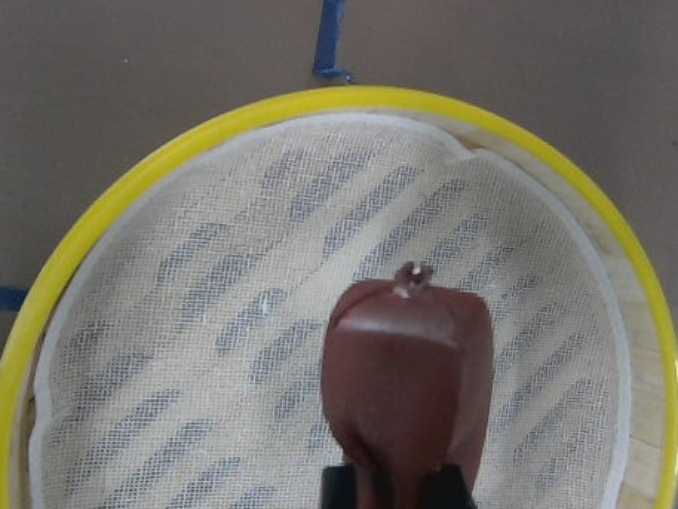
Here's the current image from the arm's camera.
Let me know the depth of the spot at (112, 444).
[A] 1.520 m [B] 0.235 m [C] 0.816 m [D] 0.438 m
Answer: B
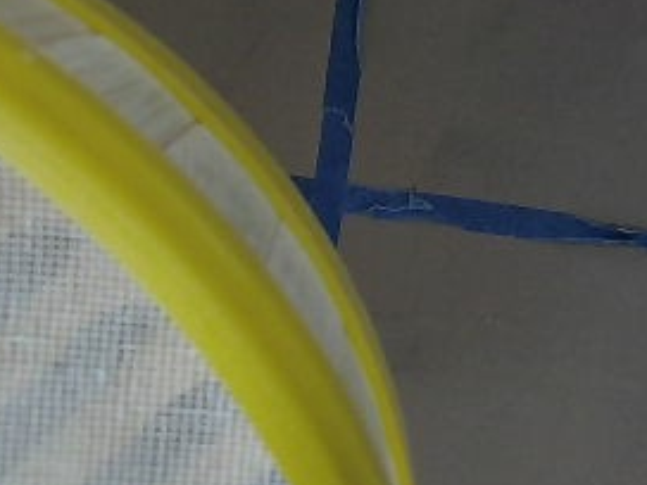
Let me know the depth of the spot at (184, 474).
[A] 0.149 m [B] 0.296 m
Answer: A
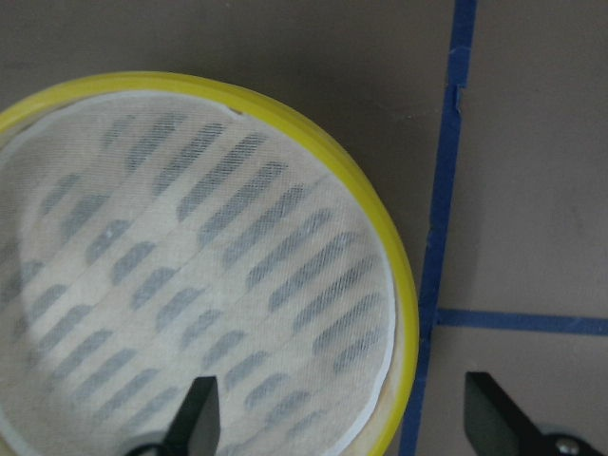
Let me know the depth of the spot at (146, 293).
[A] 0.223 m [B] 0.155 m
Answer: A
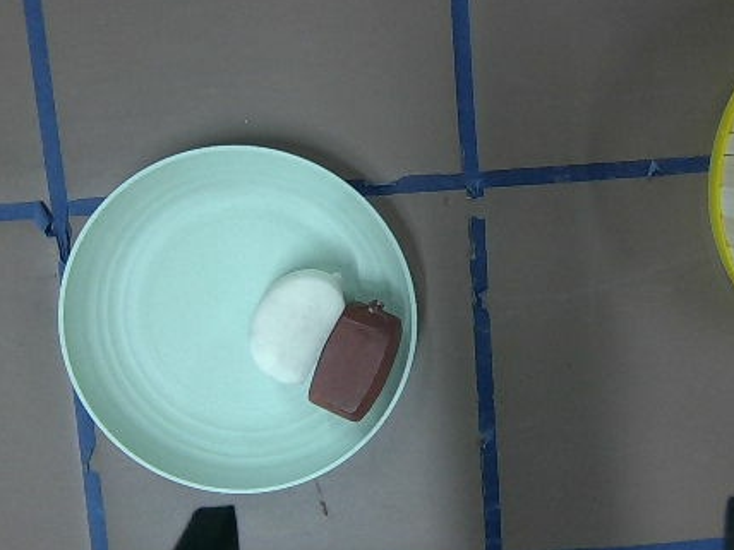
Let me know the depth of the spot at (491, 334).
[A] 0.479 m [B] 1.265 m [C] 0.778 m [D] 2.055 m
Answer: A
